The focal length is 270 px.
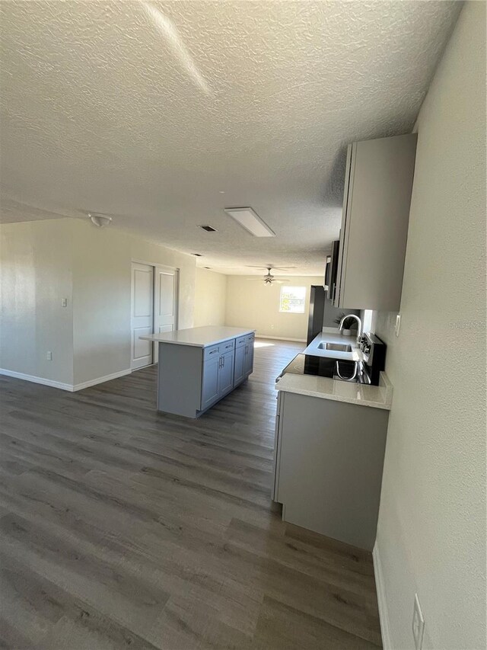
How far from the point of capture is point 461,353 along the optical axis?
70 centimetres

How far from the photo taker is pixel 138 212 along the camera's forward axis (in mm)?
3201

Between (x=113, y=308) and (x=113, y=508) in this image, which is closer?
(x=113, y=508)

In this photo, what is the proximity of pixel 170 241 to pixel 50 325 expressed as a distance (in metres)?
2.31

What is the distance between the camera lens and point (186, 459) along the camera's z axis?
2381mm

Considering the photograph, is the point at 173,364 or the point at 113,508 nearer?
the point at 113,508

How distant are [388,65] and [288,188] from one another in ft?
4.07

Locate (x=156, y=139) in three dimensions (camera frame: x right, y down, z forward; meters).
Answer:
(-0.55, -1.16, 1.66)

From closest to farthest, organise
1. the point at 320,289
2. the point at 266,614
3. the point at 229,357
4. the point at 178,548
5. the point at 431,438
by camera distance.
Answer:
the point at 431,438
the point at 266,614
the point at 178,548
the point at 229,357
the point at 320,289

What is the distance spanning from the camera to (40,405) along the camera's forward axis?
3328 mm

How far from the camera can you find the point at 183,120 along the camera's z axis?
1475 millimetres

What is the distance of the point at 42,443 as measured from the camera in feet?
8.16

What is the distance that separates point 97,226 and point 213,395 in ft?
9.25

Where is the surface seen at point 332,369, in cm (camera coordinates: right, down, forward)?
(72, 37, 217)

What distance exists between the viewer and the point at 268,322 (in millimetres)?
9867

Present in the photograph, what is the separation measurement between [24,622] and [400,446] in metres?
1.79

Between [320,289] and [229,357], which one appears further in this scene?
[320,289]

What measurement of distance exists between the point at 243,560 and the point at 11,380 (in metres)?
4.53

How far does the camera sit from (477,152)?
0.69m

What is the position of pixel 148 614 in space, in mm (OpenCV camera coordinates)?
(-428, 1296, 1190)

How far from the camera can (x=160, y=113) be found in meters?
1.43

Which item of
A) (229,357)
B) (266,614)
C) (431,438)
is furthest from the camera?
(229,357)

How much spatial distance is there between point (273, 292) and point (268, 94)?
855 cm
